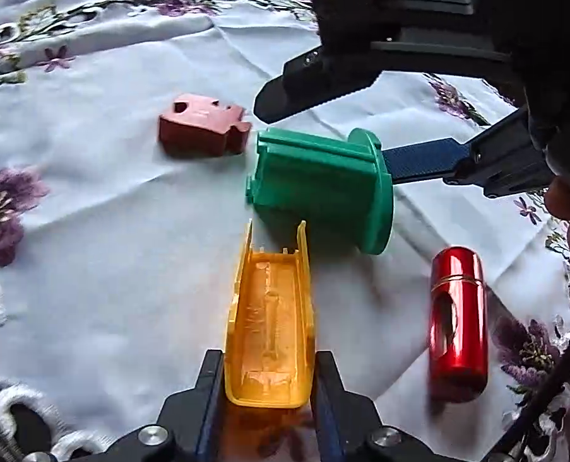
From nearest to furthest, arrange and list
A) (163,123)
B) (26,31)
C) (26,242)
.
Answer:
(26,242) → (163,123) → (26,31)

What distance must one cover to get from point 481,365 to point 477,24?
11.8 cm

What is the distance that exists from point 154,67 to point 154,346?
196mm

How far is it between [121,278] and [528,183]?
18.0cm

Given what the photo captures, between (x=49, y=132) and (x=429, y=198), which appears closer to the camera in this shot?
(x=49, y=132)

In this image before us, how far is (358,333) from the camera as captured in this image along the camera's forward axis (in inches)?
5.87

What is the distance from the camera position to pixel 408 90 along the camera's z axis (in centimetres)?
33.4

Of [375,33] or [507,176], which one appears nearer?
[375,33]

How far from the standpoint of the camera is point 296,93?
122 mm

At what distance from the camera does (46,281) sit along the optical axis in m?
0.12

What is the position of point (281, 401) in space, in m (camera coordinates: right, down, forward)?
(-0.001, 0.050, 0.107)

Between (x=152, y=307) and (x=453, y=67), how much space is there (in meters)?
0.13

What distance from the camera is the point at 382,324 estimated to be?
0.509 ft

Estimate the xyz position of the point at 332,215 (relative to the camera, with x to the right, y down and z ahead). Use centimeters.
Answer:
(2.1, -0.7, 17.2)

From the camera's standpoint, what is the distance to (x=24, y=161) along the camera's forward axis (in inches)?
6.18

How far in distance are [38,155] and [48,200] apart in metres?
0.03

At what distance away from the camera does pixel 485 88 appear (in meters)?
0.45

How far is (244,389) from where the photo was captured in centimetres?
11.0

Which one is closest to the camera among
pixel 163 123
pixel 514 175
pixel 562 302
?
pixel 514 175

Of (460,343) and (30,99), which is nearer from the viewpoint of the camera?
(460,343)

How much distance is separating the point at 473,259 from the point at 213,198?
4.90 inches

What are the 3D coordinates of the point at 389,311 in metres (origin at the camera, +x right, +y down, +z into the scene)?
(0.046, 0.034, 0.161)

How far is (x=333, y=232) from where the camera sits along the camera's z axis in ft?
0.59
